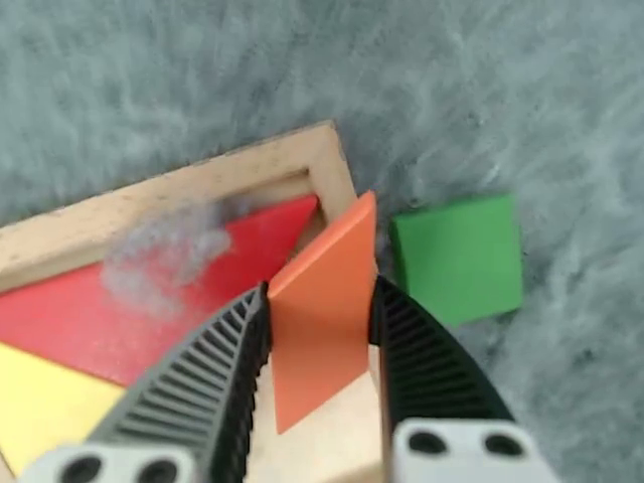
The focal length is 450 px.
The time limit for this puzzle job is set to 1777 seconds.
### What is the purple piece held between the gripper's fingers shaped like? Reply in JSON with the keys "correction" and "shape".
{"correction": "The held piece is orange, not purple.", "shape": "a slanted four-sided shape, like a parallelogram"}

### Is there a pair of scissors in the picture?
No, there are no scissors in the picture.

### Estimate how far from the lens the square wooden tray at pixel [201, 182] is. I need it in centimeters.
11.3

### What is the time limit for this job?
The time limit for this job is 1777 seconds.

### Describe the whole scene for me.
A two-fingered gripper with black ribbed fingers is seen from above, holding a flat coloured piece over a wooden frame. Other brightly coloured flat pieces lie in the frame and beside it. Everything rests on a mottled grey surface.

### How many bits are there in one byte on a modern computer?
Eight bits

